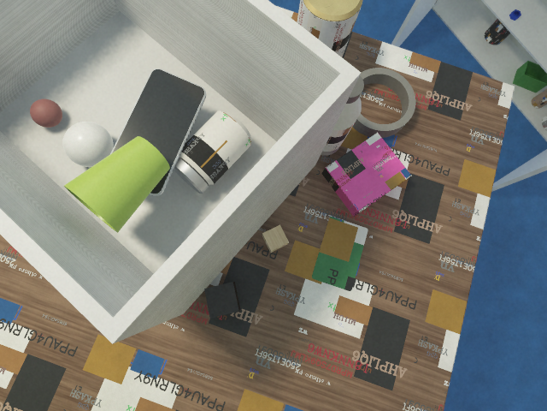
1. Which of these two is further from the camera: the card at [339, 253], the spot at pixel [244, 17]?
card at [339, 253]
2. Quick one: depth of the ball at [46, 113] (inches)? Digits only.
17.8
3. What's the camera depth reading for the cube at [222, 300] (inches)? Digits only.
16.2
4. Depth estimate for the spot at pixel [137, 405], please. (in inches) Digits only.
16.4
5. What's the distance to the spot at pixel [136, 109] from the camera position (inches)? Digits only.
16.3
6. How far is the spot at pixel [225, 93] from me, looking through this camera (inches)? Digits only.
19.1
7. In this picture, how far from the camera is the spot at pixel [211, 111] (inches)? Digits only.
19.5
